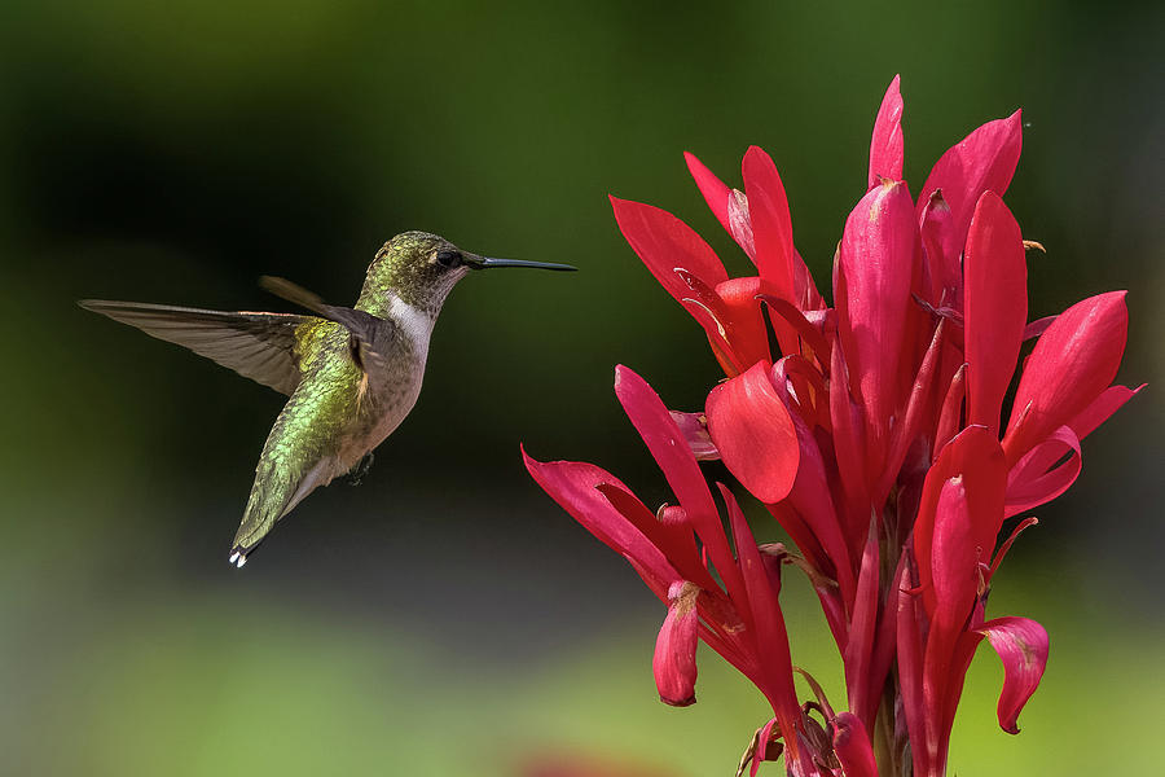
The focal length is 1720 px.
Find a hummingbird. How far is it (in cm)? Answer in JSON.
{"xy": [322, 364], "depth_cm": 30.6}
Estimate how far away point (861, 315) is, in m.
0.182
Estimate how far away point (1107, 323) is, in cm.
17.8
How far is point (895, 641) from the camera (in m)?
0.183
